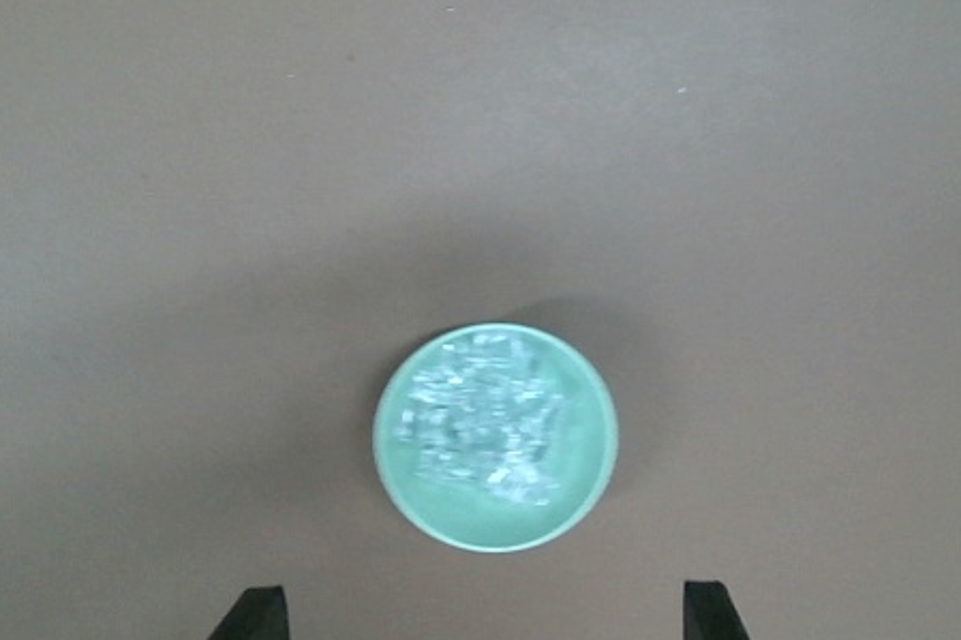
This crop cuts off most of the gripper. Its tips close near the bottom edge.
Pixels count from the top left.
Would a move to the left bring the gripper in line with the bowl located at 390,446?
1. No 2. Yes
2

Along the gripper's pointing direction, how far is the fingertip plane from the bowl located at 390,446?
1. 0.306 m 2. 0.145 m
1

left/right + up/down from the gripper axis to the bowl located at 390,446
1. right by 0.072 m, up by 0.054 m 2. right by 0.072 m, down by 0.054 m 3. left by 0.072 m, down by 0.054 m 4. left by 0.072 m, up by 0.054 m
3

